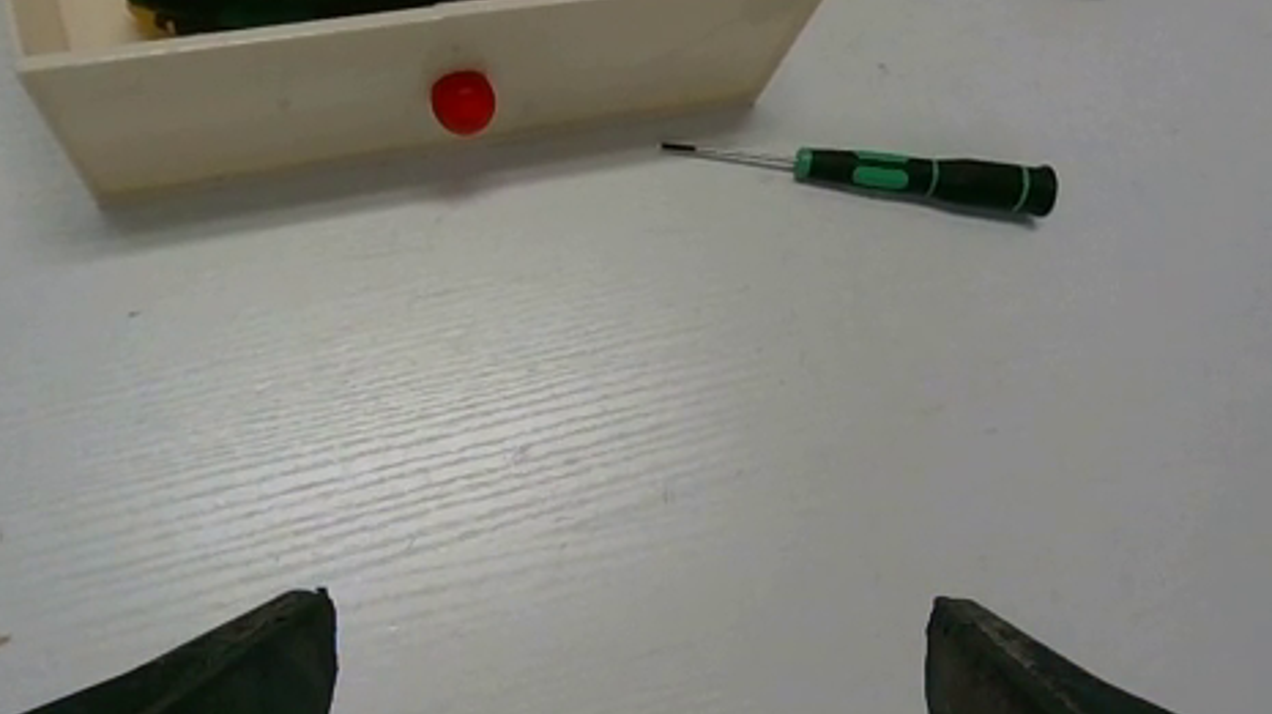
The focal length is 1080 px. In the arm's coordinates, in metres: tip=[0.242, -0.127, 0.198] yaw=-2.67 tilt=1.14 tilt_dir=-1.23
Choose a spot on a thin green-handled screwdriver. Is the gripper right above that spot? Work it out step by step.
Thin green-handled screwdriver: pixel (953, 181)
Where the gripper would land: (479, 696)
Offset right in the image: about 0.158 m
Offset up in the image: about 0.185 m
Image right, in the arm's axes = (cos(yaw), sin(yaw)) = (cos(-2.67), sin(-2.67)) = (-0.891, -0.454)
Image up, in the arm's axes = (-sin(yaw), cos(yaw)) = (0.454, -0.891)
Move = offset right * image right + offset up * image up = 0.158 * (-0.891, -0.454) + 0.185 * (0.454, -0.891) = (-0.057, -0.237) m
Goal = tip + move = (0.242, -0.127) + (-0.057, -0.237) = (0.185, -0.364) m
Length of the move = sqrt((-0.057)^2 + (-0.237)^2) = 0.244 m
Lined up (within 0.02 m)? 0.244 >= 0.02, so no
